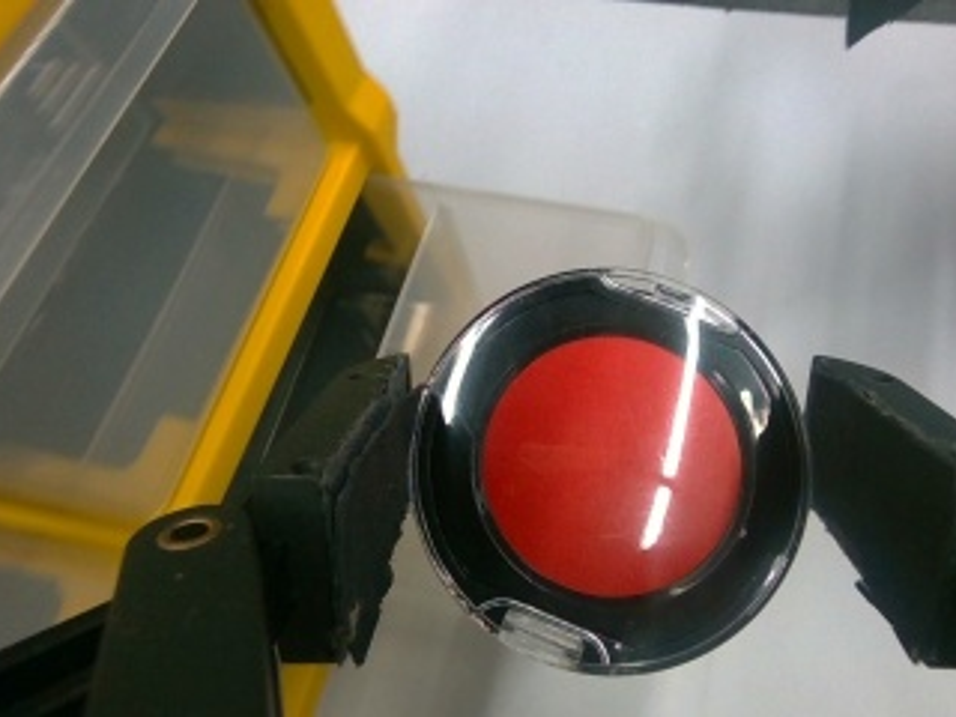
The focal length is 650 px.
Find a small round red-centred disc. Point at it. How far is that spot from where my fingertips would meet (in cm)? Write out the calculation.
Where the fingertips would meet: pixel (608, 401), depth ~ 11.4 cm
Small round red-centred disc: pixel (610, 449), depth ~ 8.7 cm
Ahead = object depth - fingertip depth = 8.7 - 11.4 = -2.7 cm
Right of the fingertips ~ -0.2 cm
Down from the fingertips ~ 0.5 cm
Distance = sqrt(ahead**2 + right**2 + down**2) = sqrt((-2.7)**2 + (-0.2)**2 + 0.5**2) = 2.8 cm
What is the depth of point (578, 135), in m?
0.337
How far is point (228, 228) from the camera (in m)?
0.163
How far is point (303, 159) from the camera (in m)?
0.183
